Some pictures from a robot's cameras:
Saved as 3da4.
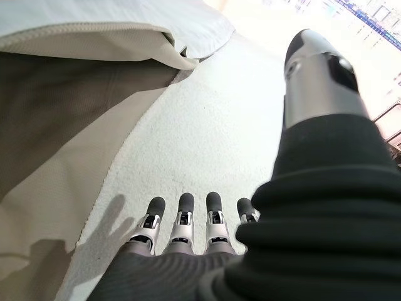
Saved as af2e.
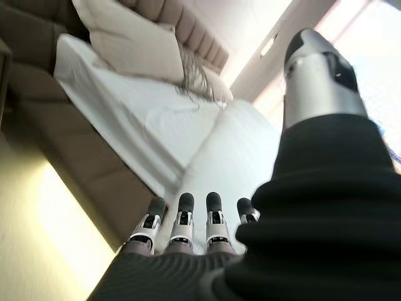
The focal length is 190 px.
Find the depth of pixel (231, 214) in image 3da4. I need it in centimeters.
Around 25.6 centimetres
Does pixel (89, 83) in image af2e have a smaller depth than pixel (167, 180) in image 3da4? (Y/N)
N
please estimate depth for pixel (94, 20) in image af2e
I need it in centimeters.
Around 79.5 centimetres
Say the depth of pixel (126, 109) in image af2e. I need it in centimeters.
Around 66.9 centimetres
